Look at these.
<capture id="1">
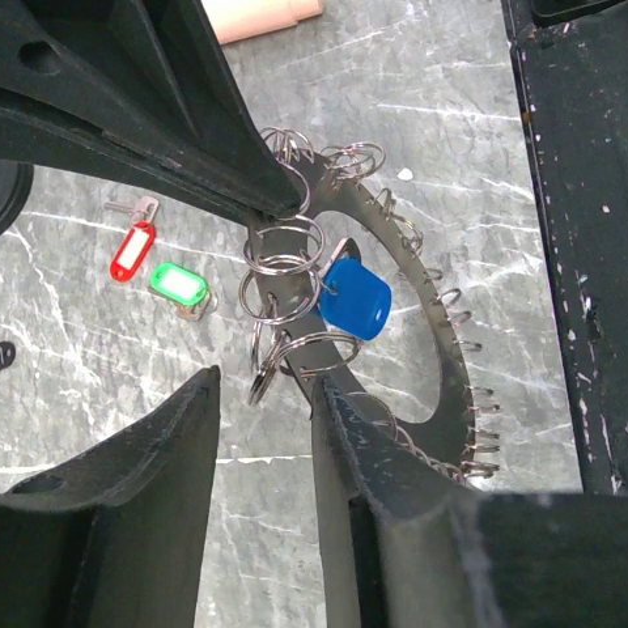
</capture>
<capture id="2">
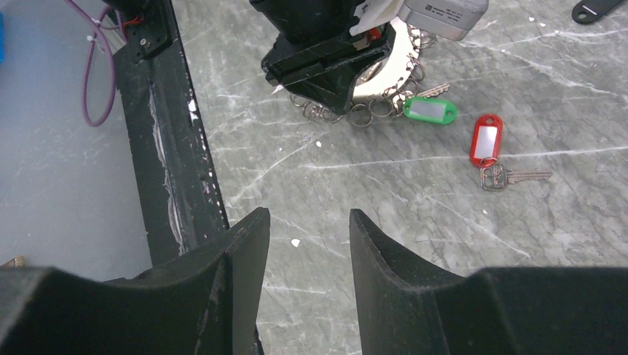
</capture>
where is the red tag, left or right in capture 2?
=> Right
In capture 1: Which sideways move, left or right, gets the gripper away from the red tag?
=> Right
